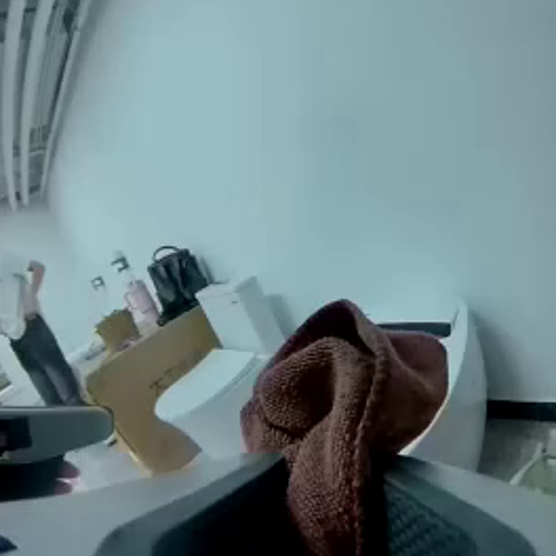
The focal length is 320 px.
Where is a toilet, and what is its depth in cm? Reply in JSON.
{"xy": [205, 403], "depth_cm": 107.5}
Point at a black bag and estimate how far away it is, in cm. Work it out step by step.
Location: (177, 274)
Edge pixels: (155, 286), (205, 276)
Apparent span = √((205 - 155)² + (286 - 276)²) = 51 px
Physical span ≈ 25.9 cm
Depth = focal length · physical span / apparent span = 320 · 25.9 / 51 = 162.5 cm
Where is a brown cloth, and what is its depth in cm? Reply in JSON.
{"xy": [350, 390], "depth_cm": 9.5}
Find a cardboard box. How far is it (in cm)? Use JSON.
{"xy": [135, 375], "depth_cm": 127.2}
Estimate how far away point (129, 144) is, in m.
1.60
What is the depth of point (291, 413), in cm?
10.5
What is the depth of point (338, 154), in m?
0.95
